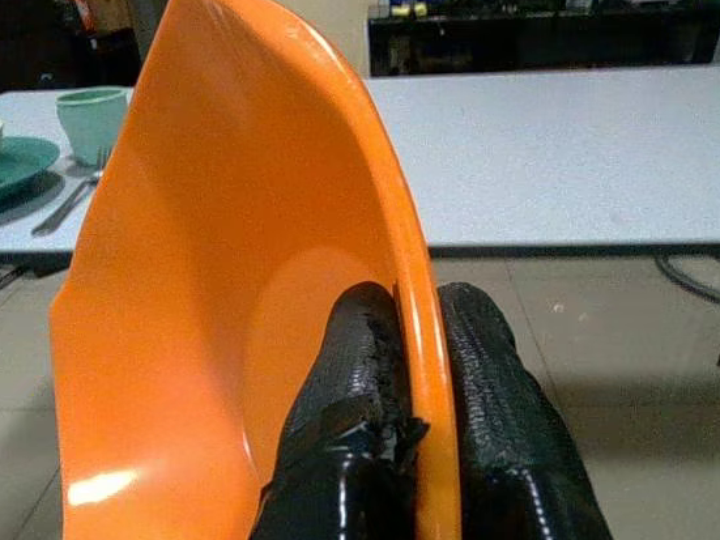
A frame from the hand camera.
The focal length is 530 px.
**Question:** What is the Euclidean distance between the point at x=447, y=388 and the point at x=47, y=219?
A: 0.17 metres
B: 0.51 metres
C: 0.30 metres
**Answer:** B

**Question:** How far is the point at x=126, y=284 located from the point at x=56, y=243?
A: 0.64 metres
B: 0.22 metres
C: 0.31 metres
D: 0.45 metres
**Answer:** C

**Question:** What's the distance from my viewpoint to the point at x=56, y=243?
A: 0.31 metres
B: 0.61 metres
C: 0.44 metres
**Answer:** C

